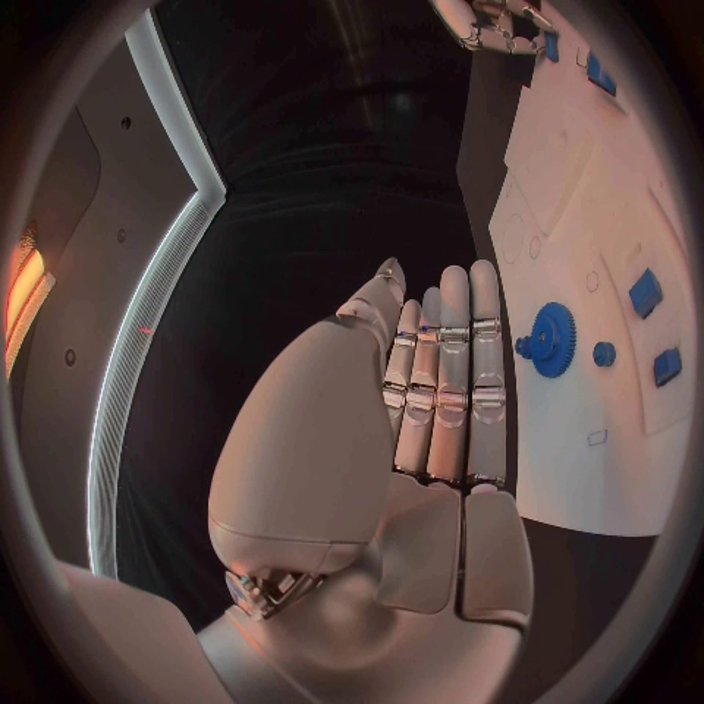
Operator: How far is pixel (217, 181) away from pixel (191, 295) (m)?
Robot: 1.023m
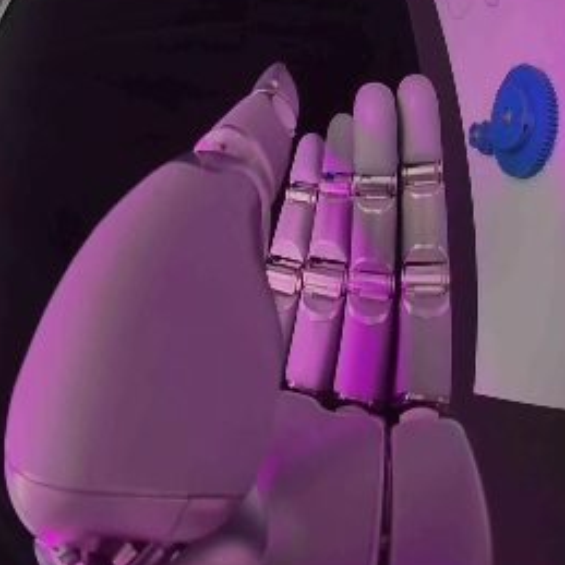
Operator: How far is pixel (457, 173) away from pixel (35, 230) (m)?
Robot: 1.008m
